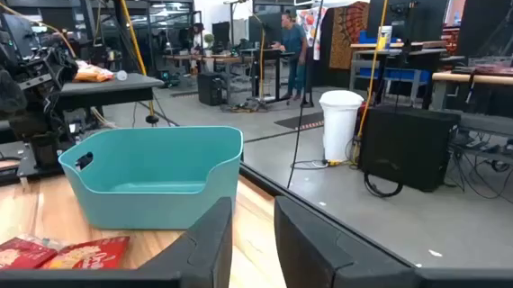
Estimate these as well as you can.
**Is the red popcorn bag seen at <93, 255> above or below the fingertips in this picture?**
below

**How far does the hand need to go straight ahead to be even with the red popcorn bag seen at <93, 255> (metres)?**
0.215 m

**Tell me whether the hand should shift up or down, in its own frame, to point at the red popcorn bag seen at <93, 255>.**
down

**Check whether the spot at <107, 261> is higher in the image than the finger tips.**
no

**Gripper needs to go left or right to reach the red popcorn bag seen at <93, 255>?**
left

